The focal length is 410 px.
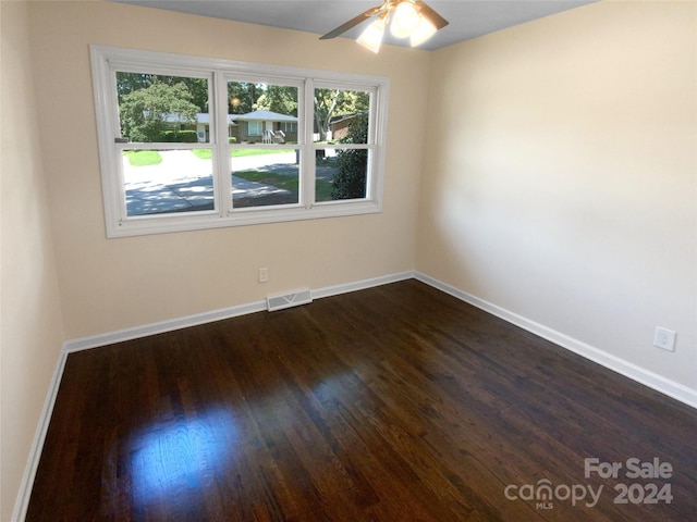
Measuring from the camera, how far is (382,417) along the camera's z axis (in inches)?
93.0

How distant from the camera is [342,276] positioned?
4227mm

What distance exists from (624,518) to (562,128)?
2.48 metres

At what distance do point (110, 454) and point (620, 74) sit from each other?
3698 mm

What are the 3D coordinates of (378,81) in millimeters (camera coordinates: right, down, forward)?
(284, -1712, 3891)

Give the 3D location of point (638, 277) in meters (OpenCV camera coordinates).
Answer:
(1.93, 0.11, 2.72)

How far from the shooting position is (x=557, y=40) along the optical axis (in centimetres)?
297

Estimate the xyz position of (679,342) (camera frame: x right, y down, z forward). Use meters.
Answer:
(2.07, 0.51, 2.57)

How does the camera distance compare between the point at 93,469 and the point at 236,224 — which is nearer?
the point at 93,469

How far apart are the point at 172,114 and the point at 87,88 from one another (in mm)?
551

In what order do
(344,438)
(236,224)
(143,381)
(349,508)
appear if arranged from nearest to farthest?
(349,508), (344,438), (143,381), (236,224)

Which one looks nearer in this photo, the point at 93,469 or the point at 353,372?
the point at 93,469

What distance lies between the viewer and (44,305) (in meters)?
2.44

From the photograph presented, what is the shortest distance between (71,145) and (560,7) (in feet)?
11.3

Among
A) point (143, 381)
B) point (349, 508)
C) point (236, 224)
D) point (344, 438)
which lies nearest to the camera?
point (349, 508)

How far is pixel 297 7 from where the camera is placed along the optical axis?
109 inches

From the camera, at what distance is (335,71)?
3.64 metres

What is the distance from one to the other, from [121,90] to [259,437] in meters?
2.54

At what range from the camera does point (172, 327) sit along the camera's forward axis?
3371mm

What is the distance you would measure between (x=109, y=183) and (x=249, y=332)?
4.97ft

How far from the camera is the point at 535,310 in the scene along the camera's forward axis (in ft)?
11.3

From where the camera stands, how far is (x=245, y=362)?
9.56 ft

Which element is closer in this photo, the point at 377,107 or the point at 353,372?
the point at 353,372
